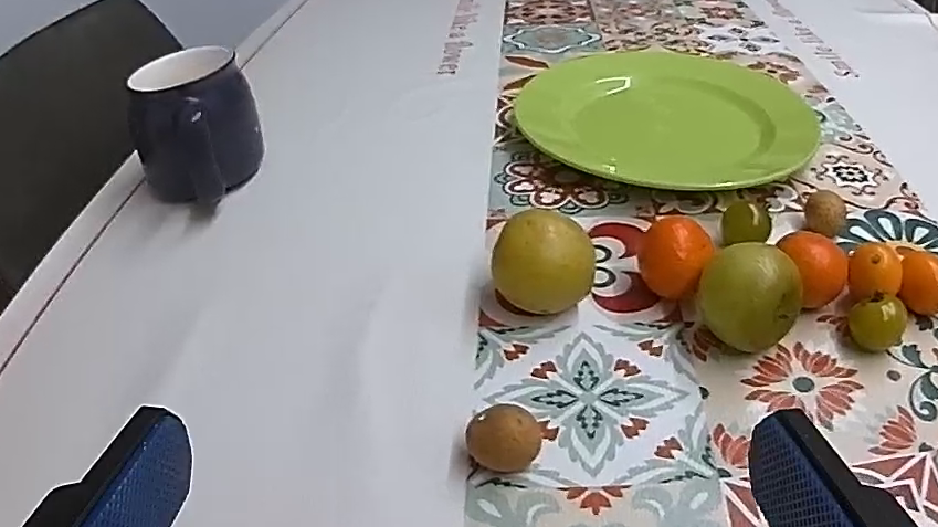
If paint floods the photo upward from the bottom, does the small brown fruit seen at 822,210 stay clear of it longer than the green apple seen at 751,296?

yes

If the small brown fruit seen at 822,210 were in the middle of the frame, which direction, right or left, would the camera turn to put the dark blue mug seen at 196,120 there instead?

left

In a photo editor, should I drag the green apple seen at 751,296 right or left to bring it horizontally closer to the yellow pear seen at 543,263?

left

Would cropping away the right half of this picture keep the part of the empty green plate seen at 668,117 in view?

no

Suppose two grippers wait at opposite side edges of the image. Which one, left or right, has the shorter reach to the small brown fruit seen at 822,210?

right

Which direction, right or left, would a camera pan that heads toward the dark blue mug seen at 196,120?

left

